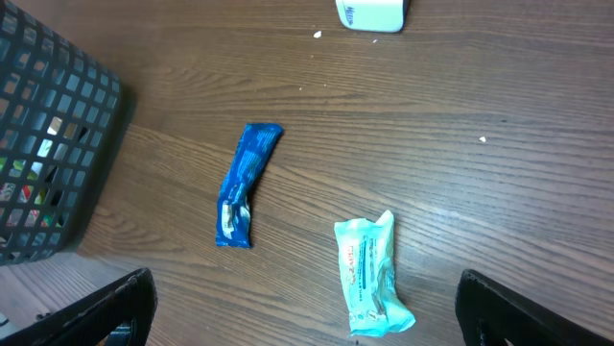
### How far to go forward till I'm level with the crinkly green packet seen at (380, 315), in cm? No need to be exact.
Roughly 15 cm.

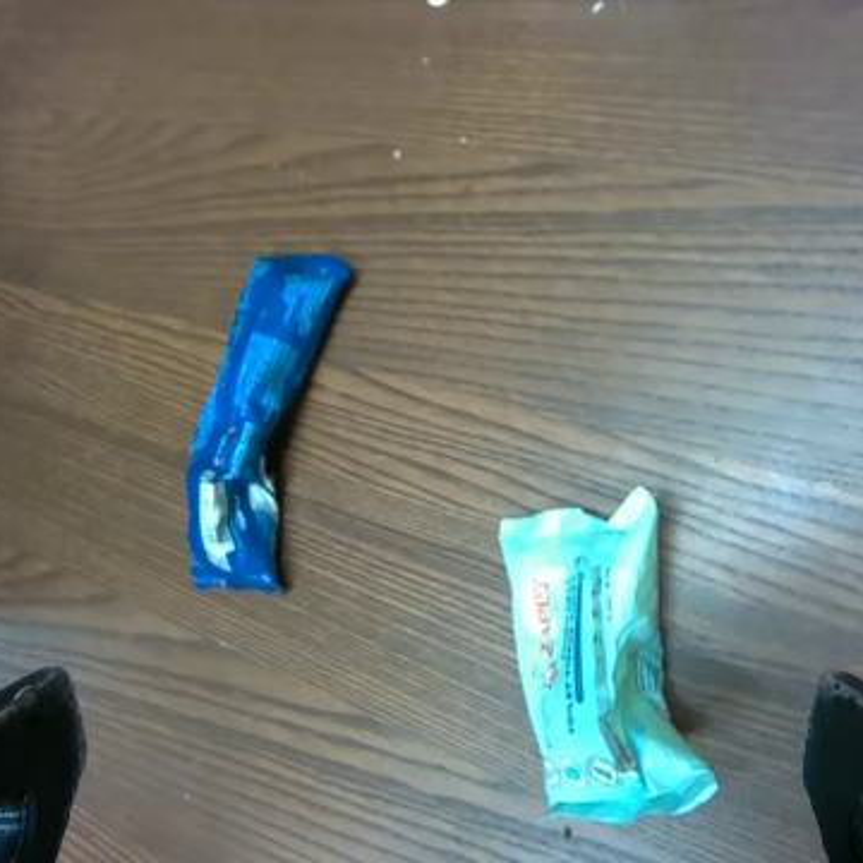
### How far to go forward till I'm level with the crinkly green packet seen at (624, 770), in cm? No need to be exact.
Roughly 13 cm.

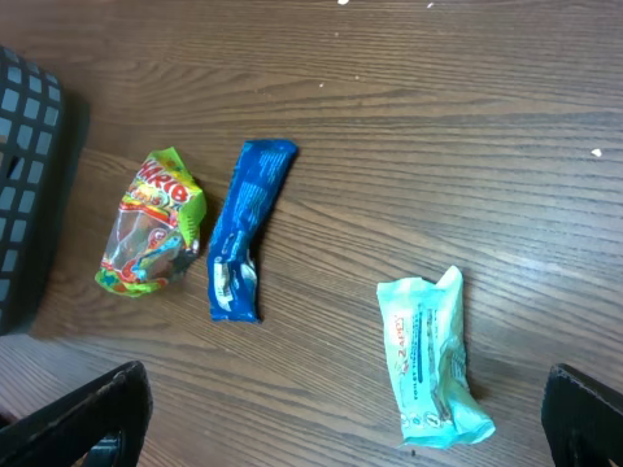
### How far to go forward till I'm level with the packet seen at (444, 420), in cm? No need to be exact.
Roughly 13 cm.

